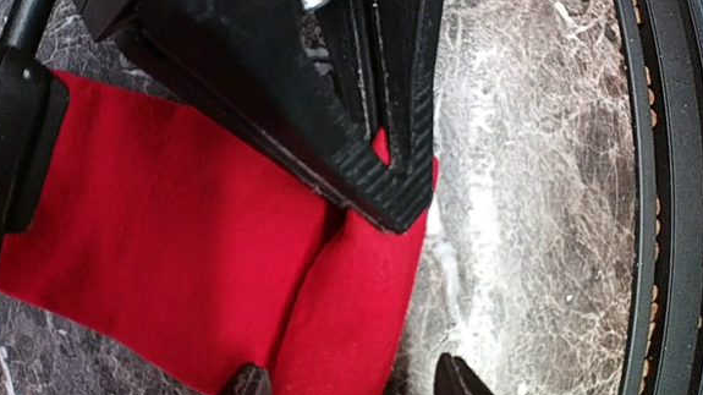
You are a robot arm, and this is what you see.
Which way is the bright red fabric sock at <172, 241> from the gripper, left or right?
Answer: Confirmed: left.
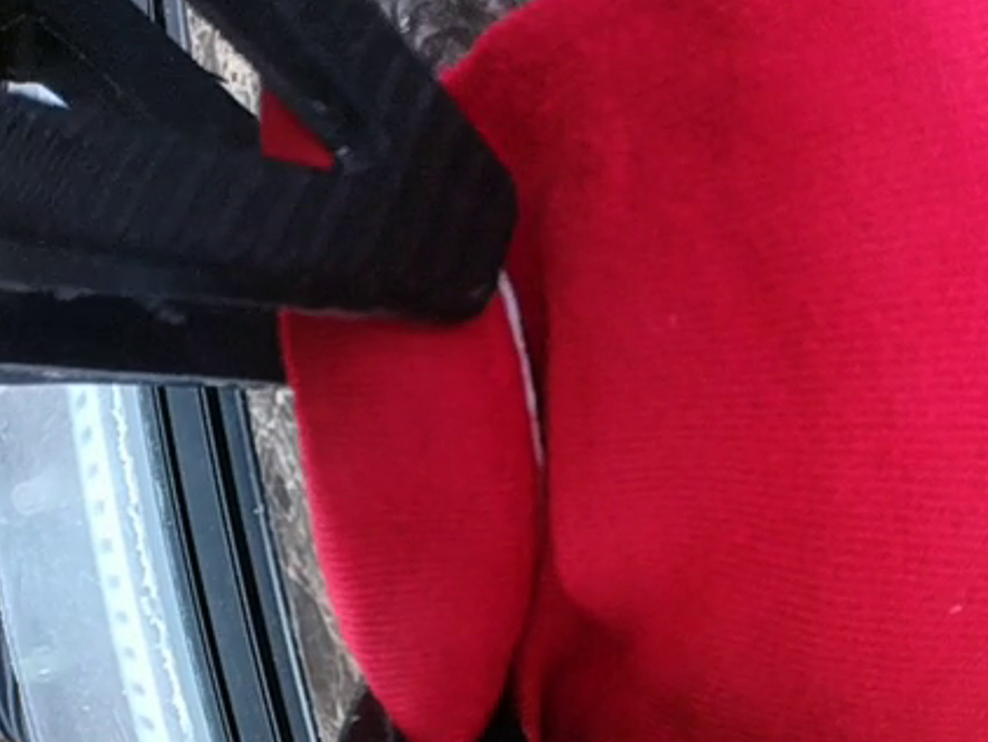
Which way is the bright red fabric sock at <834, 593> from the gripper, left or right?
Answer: Confirmed: right.
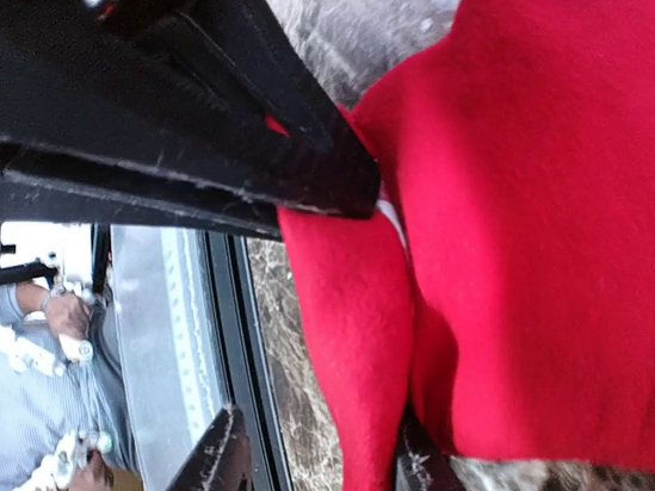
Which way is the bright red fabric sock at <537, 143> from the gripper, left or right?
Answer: Confirmed: right.
